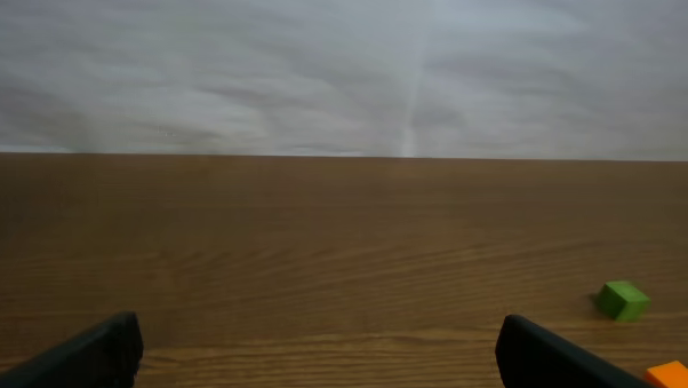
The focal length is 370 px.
### What lateral correction lines the TCP up with the orange cube at (666,375)? Roughly is fine.
That's 27 cm to the right.

### Looking at this photo, what's the depth of the orange cube at (666,375)? Roughly is fine.
Looks like 30 cm.

### Is the green cube at (623,302) sitting left or right of the fingertips?
Right!

### how far forward along the tool axis is the green cube at (623,302) relative to the finger tips
Roughly is fine.
22 cm forward.

